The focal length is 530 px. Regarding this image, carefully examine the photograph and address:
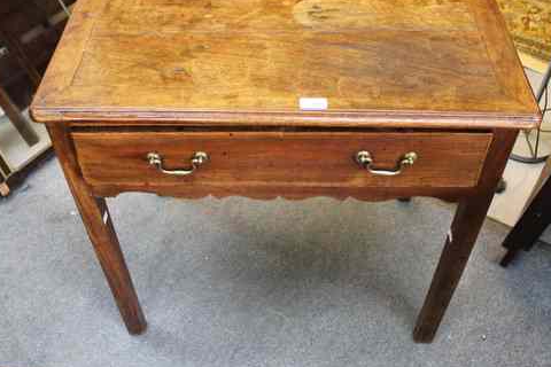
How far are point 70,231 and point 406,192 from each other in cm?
105

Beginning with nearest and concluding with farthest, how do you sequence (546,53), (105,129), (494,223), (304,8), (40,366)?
(105,129) < (304,8) < (40,366) < (494,223) < (546,53)

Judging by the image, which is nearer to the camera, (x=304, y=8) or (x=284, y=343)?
(x=304, y=8)

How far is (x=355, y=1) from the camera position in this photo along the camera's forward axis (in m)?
0.99

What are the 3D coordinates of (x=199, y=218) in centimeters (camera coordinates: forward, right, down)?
(157, -23, 10)

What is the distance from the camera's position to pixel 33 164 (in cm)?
168

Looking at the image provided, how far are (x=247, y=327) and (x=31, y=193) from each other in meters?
0.83

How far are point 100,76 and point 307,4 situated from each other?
40 cm

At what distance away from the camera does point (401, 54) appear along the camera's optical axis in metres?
0.89

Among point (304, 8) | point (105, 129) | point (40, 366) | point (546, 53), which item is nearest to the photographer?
point (105, 129)

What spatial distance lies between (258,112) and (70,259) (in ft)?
3.09

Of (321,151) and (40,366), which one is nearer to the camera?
(321,151)

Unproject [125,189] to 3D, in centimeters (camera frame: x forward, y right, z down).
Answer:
(93, -27, 1)

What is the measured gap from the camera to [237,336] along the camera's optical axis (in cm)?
133

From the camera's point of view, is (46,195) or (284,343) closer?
(284,343)

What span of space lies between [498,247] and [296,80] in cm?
93

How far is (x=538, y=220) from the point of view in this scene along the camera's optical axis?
131 cm

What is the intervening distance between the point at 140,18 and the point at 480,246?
3.55ft

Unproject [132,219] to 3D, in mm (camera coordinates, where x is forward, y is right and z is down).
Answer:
(1568, -427, 108)

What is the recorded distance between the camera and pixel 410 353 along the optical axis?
1.30 meters

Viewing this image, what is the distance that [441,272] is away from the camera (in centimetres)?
108

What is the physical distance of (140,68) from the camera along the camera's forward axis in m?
0.86

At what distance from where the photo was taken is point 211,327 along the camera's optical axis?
134 cm
